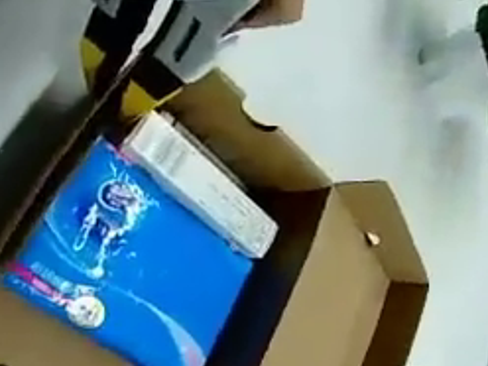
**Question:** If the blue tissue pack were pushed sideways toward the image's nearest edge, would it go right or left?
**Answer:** Left.

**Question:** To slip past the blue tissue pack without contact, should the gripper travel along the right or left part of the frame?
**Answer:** Right.

